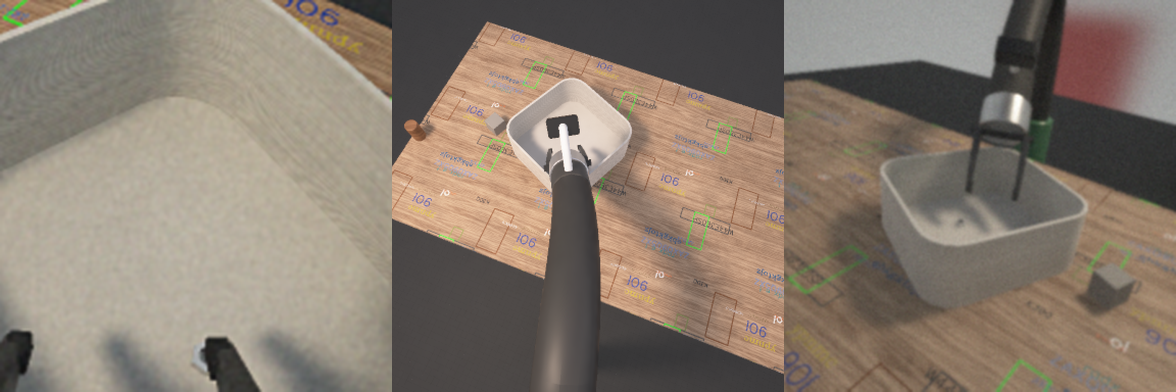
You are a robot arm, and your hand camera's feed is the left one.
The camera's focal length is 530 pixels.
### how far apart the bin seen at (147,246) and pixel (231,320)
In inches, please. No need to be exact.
approx 2 in

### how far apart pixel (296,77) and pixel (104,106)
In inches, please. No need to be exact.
approx 4 in

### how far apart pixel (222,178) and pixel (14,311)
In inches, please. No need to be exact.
approx 5 in

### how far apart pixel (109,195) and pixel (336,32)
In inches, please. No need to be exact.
approx 8 in

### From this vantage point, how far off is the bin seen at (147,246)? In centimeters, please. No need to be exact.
It's about 25 cm away.

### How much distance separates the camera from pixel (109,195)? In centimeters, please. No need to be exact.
The camera is 26 cm from pixel (109,195).

